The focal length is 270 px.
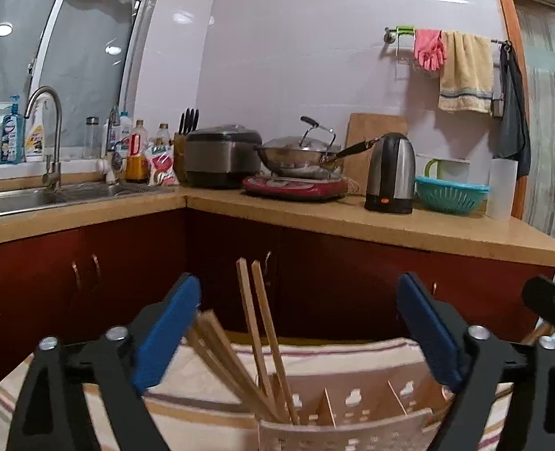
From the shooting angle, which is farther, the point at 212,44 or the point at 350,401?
the point at 212,44

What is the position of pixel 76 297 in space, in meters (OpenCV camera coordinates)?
(-0.505, 0.190, 0.532)

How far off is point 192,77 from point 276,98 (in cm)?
59.7

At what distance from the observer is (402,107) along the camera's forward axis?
988 millimetres

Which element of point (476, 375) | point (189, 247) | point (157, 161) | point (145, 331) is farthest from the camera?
point (157, 161)

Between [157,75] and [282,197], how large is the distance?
1044 mm

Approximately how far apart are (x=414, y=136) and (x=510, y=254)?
71.2cm

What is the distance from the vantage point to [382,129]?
1.021 metres

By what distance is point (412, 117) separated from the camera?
38.47 inches

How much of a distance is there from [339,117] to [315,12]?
23.69 inches

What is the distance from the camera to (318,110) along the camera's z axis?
1169 mm

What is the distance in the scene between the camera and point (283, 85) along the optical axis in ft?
4.026

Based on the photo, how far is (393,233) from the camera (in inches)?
22.20

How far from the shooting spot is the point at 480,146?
856mm

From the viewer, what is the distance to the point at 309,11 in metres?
1.077

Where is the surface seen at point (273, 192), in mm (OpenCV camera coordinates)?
(-14, -100, 823)

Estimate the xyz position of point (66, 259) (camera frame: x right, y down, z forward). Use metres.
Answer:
(-0.505, 0.093, 0.508)

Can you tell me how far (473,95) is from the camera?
743 mm

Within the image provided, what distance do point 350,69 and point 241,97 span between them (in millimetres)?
597

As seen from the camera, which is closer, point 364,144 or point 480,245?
point 480,245

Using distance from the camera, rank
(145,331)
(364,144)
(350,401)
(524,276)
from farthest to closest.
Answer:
1. (364,144)
2. (524,276)
3. (350,401)
4. (145,331)

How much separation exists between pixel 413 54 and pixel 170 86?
1240 mm

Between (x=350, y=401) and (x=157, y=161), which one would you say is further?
(x=157, y=161)
